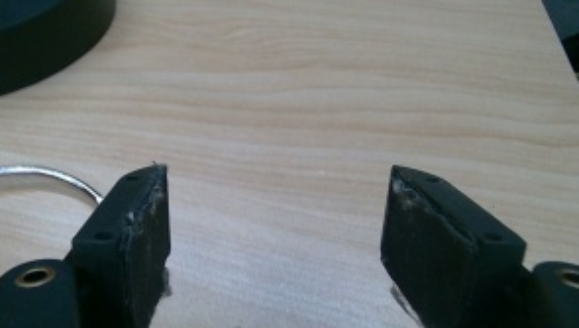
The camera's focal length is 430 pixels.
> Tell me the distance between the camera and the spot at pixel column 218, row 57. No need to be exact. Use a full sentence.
The range from the camera to the spot at pixel column 218, row 57 is 22cm.
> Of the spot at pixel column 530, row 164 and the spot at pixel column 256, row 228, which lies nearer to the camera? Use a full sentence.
Of the spot at pixel column 530, row 164 and the spot at pixel column 256, row 228, the shallower in depth is the spot at pixel column 256, row 228.
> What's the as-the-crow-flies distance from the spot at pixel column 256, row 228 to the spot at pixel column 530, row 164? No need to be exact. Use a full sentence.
Measured in 3D, the distance from the spot at pixel column 256, row 228 to the spot at pixel column 530, row 164 is 12cm.
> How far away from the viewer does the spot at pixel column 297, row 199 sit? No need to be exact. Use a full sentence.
The spot at pixel column 297, row 199 lies at roughly 16cm from the camera.
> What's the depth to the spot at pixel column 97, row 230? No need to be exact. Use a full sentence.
From the lens, the spot at pixel column 97, row 230 is about 7cm away.
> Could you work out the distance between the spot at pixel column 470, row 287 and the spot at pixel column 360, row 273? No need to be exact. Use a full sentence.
The vector from the spot at pixel column 470, row 287 to the spot at pixel column 360, row 273 has a length of 8cm.
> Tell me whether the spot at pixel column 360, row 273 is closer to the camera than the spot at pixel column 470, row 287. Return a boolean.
false
